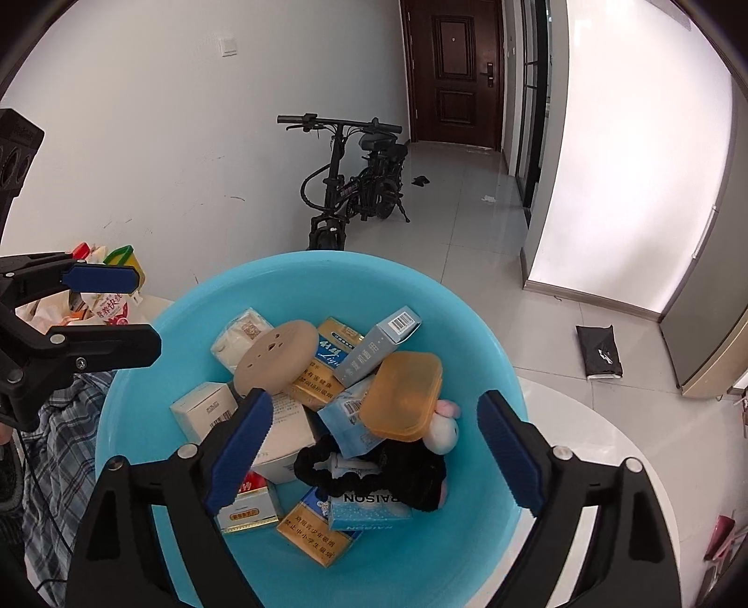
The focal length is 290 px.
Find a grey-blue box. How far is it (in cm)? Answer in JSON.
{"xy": [381, 343], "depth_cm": 18.8}
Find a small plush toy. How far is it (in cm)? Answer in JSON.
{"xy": [442, 428], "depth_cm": 16.0}
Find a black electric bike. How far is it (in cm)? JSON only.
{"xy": [355, 183], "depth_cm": 130.3}
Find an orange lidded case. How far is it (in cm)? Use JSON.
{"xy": [404, 398], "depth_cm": 16.5}
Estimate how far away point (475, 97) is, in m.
2.62
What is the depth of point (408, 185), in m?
2.35
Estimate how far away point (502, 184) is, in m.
2.31
